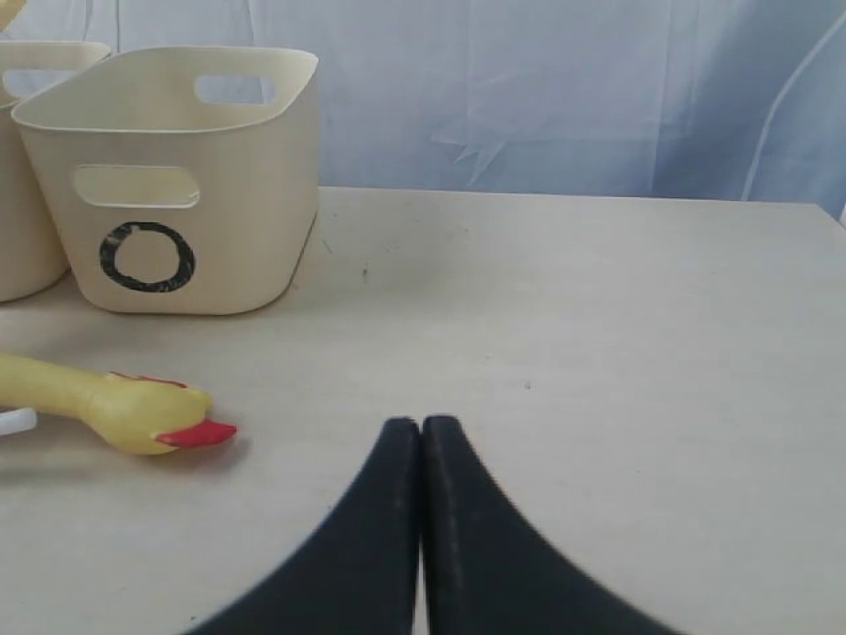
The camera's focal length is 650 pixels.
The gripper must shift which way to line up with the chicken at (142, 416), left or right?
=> Left
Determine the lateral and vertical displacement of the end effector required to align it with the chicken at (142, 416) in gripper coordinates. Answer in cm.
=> 14.5 centimetres to the left, 11.2 centimetres down
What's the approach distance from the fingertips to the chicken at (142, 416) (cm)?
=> 20.2 centimetres
